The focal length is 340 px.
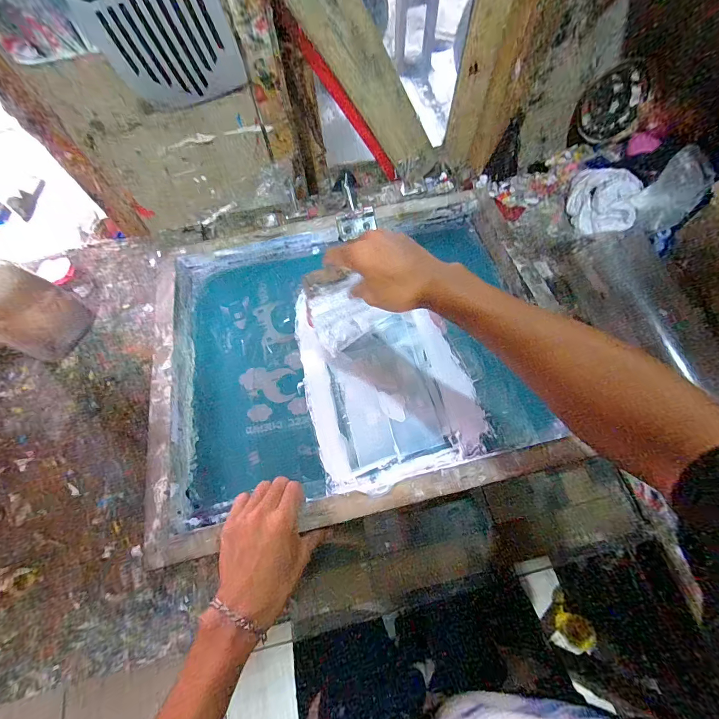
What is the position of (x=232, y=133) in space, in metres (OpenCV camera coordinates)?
(-0.210, -0.372, 0.561)

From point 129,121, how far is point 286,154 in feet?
0.771

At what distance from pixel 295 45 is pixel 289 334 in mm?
446

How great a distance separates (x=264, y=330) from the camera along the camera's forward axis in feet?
1.682

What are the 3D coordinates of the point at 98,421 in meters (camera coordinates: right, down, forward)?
(-0.382, 0.091, 0.500)

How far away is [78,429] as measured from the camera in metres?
0.495

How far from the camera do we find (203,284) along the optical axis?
556mm

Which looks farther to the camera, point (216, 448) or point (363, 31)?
point (363, 31)

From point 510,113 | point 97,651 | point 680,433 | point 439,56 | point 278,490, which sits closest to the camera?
point 680,433

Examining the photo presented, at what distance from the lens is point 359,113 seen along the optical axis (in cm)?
62.0

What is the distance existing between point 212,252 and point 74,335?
9.79 inches

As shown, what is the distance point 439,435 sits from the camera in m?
0.434

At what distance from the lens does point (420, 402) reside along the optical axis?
45.5 cm

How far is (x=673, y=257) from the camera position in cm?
54.6

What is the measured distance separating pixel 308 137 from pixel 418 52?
4.431 feet

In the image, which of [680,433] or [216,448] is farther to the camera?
[216,448]

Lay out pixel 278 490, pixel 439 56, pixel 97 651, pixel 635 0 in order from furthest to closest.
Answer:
pixel 439 56, pixel 635 0, pixel 97 651, pixel 278 490

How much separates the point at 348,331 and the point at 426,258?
0.600ft

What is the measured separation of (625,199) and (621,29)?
26.5 centimetres

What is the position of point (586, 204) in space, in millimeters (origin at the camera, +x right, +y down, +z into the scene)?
(371, -254, 559)

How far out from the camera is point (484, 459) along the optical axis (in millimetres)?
383

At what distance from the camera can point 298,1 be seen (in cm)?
47.3

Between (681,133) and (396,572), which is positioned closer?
(396,572)
